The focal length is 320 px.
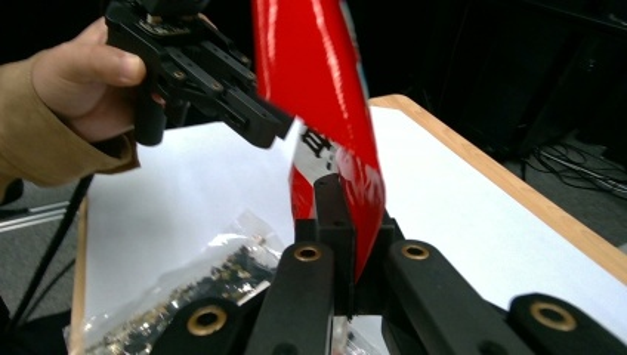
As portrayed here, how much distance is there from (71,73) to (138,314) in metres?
0.195

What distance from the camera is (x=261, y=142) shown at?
0.703 ft

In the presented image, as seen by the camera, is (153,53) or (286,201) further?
(286,201)

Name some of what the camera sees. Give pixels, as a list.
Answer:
- glossy red packet (318, 82)

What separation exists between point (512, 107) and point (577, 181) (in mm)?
538

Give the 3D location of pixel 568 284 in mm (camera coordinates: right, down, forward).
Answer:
(270, 114, 337)

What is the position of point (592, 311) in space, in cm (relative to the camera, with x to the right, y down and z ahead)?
(27.7, 13.3, 31.7)

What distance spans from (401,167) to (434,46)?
44.63 inches

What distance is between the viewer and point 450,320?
0.052 meters

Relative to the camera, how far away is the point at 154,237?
0.346 metres

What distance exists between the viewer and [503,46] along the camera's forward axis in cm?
137.0

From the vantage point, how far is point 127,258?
32.4cm

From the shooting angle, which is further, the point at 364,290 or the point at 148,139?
the point at 148,139

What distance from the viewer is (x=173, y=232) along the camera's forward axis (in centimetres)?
35.2

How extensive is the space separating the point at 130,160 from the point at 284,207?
0.563 feet

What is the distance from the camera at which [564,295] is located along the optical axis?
32.8 cm

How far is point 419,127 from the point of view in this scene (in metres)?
0.552
